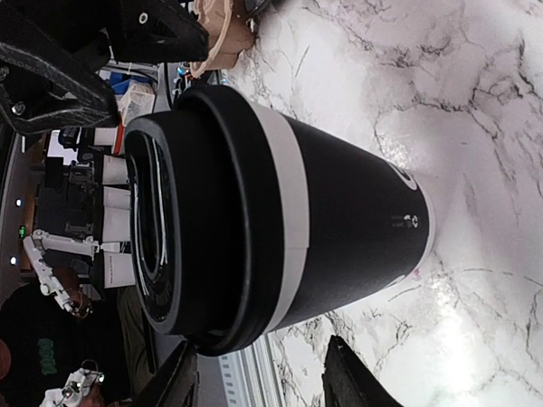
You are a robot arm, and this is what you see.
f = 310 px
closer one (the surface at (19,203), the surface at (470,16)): The surface at (470,16)
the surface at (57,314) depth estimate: 80.3 cm
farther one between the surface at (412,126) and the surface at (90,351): The surface at (90,351)
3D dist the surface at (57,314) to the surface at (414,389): 105.1 cm
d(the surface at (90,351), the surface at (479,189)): 105.8 cm
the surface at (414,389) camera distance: 13.6 cm
